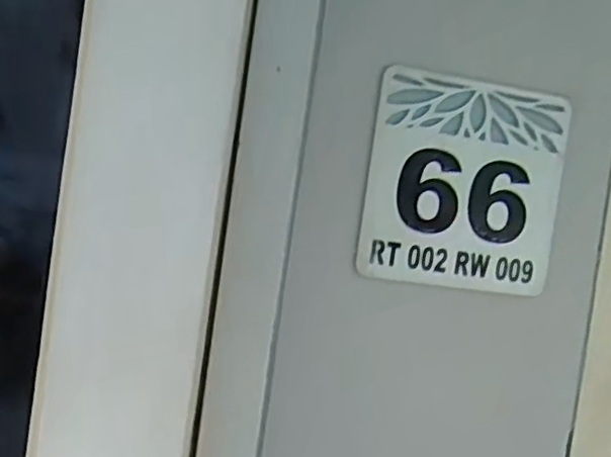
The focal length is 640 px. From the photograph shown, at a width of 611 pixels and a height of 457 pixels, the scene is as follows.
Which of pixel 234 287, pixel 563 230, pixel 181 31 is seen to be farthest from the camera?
pixel 563 230

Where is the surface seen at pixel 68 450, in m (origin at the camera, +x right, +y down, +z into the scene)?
(-0.128, 0.119, 0.342)

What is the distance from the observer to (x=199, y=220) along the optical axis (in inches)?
13.30

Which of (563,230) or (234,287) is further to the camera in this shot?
(563,230)

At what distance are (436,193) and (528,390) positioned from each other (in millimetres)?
179

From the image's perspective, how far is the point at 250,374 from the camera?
1.436 ft

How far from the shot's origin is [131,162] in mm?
336

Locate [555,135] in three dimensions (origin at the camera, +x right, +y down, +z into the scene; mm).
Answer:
(186, -69, 472)

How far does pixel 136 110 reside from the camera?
1.089ft

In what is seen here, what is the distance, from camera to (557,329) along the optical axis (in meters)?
0.490

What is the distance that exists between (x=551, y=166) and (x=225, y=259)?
9.88 inches

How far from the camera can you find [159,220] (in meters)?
0.339

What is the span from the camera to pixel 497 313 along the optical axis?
0.495 metres

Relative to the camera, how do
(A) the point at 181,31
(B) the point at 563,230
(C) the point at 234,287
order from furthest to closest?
(B) the point at 563,230 → (C) the point at 234,287 → (A) the point at 181,31

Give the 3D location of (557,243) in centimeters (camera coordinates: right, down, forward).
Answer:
(19.1, 1.1, 48.2)

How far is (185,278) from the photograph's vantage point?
0.338 metres

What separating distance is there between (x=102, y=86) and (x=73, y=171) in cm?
4.7

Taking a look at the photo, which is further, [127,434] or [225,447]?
[225,447]

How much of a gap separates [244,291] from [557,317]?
0.796ft

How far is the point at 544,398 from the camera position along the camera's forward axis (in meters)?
0.500

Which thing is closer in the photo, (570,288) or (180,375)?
(180,375)

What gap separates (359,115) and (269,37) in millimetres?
81

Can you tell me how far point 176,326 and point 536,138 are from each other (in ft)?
0.972
